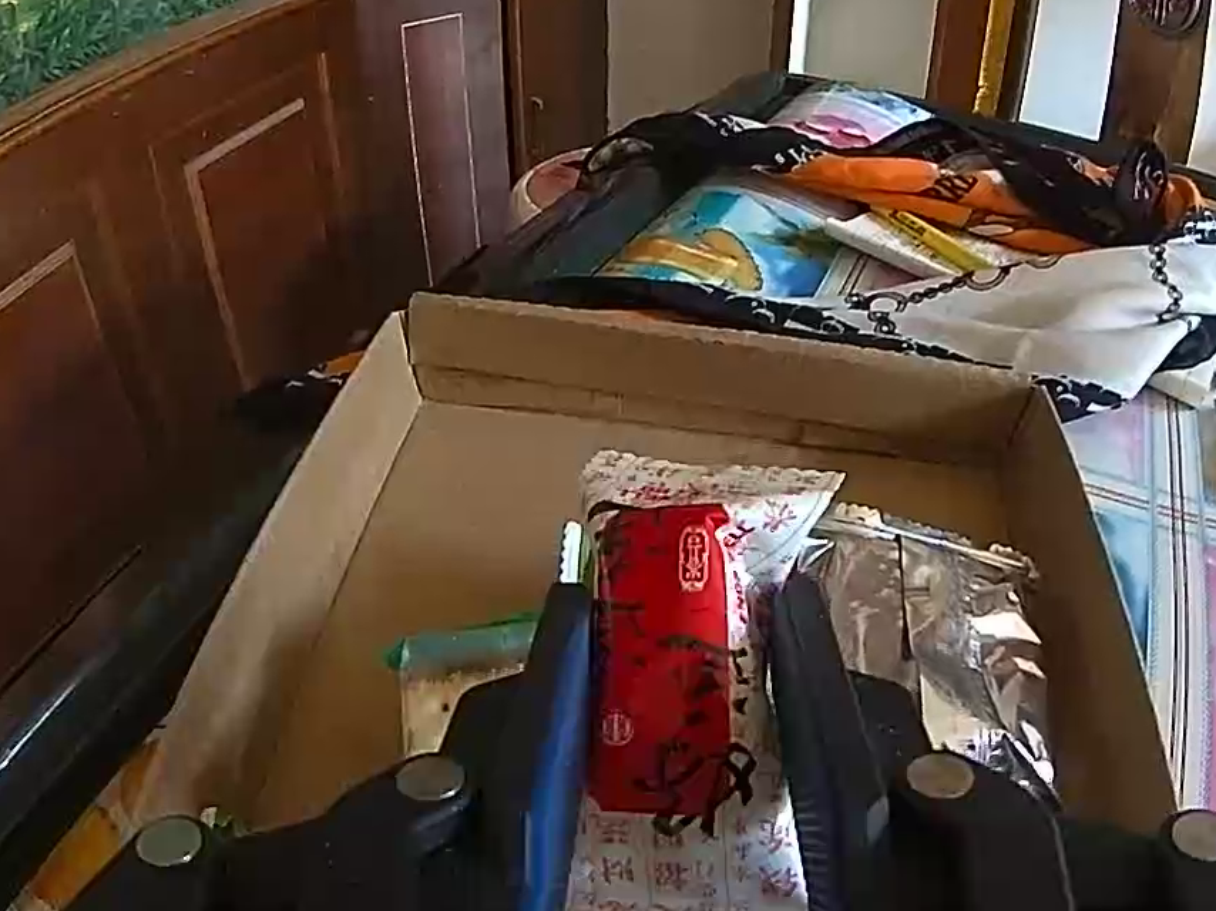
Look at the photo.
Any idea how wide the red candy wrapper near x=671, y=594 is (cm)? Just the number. 1.6
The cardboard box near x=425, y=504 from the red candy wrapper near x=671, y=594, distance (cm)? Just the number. 15.7
